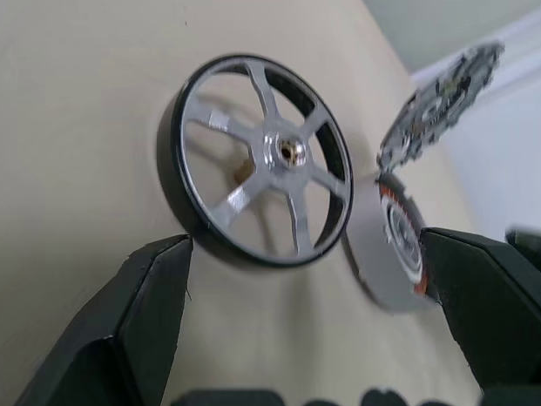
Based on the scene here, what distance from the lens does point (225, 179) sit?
0.455ft

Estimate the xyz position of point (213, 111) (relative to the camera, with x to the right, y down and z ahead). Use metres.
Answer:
(-0.021, -0.034, 0.129)

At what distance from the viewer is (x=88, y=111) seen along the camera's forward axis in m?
0.11

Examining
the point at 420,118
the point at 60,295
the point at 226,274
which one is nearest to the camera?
the point at 60,295

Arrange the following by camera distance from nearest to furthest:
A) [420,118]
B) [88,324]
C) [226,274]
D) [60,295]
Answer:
[88,324], [60,295], [226,274], [420,118]

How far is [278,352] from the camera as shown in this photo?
0.446ft

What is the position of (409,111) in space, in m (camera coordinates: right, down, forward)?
(0.089, -0.058, 0.220)

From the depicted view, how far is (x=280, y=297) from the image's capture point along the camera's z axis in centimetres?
14.8

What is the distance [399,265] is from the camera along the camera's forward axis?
7.52 inches

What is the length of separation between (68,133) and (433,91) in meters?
0.20

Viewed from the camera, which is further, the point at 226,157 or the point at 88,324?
the point at 226,157

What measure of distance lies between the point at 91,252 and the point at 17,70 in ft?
0.20

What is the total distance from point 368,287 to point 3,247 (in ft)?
0.61

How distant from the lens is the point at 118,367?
60 millimetres

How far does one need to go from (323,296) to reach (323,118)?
0.291ft

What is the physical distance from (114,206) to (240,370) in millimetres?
69

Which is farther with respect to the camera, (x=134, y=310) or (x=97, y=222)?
(x=97, y=222)

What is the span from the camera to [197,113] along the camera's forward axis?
0.12 meters

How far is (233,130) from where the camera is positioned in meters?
0.13

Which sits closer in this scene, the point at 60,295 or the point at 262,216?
the point at 60,295

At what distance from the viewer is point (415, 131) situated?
22.2cm

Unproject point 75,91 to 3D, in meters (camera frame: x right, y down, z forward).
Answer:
(-0.065, -0.037, 0.114)

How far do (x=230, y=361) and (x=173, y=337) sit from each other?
0.04 meters
